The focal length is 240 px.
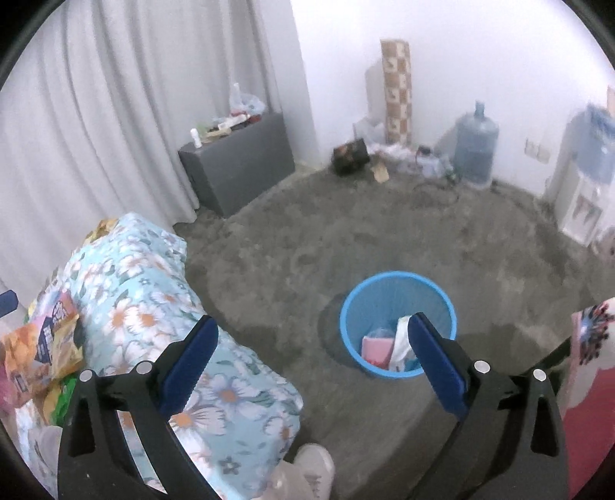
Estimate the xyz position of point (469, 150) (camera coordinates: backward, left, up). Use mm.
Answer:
(-1002, -842, 547)

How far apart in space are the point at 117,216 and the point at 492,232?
1.725 m

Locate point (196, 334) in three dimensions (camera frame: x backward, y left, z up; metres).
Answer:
(-0.085, 0.048, -0.034)

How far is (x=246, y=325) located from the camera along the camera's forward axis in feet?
2.305

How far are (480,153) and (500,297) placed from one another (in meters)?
0.807

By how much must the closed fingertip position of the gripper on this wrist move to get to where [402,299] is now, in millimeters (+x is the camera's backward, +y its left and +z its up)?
(-429, -218, -83)

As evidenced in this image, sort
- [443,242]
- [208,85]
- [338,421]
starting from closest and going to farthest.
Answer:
[338,421]
[443,242]
[208,85]

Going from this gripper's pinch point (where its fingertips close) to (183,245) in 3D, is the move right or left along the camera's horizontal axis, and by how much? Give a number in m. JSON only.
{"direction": "left", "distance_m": 0.336}

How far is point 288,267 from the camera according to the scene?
853mm

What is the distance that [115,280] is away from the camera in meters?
0.223

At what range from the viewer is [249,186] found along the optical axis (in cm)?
116.9

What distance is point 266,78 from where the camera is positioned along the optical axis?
1.161m

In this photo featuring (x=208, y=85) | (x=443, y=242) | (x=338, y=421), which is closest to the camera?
(x=338, y=421)

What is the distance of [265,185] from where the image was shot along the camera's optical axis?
1253 mm

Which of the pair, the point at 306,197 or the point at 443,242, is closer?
the point at 443,242

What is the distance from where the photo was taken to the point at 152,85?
0.732 m

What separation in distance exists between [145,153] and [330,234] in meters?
0.970

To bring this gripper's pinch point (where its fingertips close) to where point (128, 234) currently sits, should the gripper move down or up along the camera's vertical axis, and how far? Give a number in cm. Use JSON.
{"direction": "up", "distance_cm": 6.5}

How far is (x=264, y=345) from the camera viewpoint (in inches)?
25.51

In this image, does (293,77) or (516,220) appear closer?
(516,220)

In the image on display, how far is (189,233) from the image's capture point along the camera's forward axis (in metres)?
1.105

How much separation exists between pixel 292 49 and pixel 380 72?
66.3cm

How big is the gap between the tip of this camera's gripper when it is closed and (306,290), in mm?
649

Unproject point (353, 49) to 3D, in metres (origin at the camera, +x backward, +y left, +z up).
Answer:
(-1.100, -0.248, 1.307)

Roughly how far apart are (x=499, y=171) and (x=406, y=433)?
4.780 ft

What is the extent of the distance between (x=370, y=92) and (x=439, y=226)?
3.703 ft
